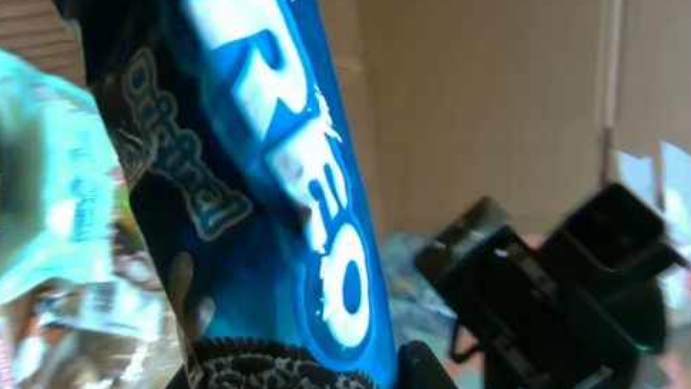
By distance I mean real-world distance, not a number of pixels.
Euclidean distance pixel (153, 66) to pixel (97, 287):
24.5cm
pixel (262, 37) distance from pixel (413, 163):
97.0cm
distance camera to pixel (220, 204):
7.0cm
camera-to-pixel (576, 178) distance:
95.1cm
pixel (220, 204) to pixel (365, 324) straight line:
3.0cm
